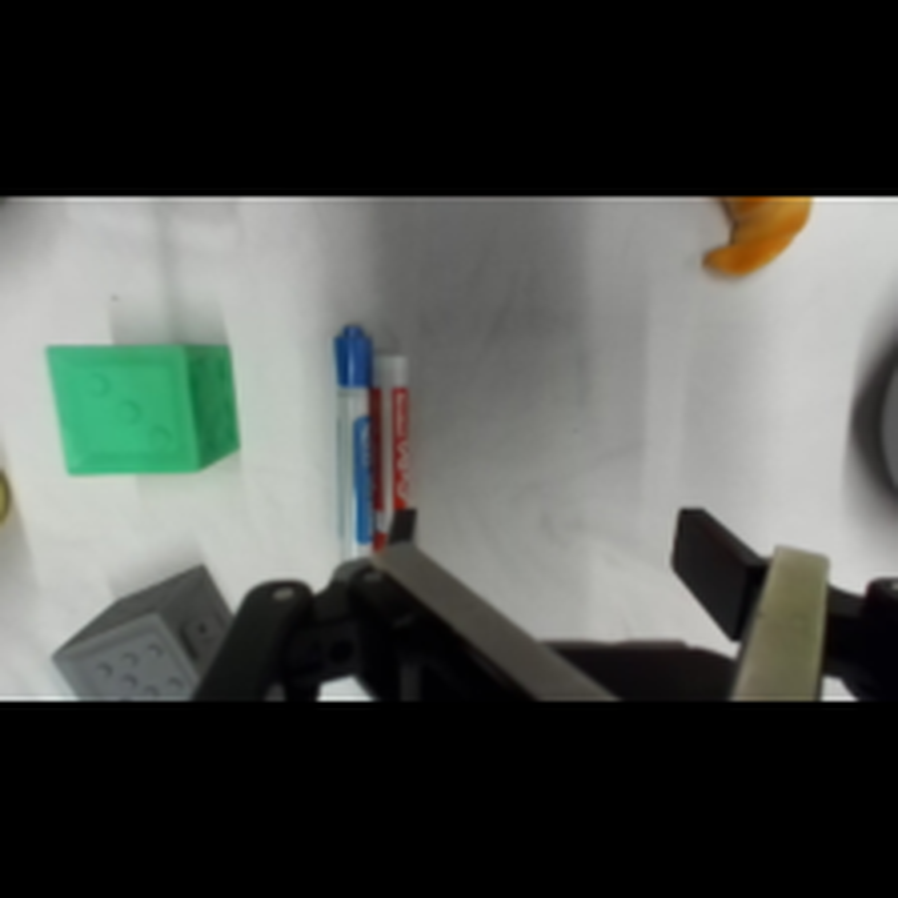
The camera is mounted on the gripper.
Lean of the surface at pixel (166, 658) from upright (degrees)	88°
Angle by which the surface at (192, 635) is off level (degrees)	89°
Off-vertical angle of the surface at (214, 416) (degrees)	2°
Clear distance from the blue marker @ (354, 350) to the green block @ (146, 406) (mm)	50 millimeters
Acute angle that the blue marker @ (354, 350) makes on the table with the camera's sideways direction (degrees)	88°
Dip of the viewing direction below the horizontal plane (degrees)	79°
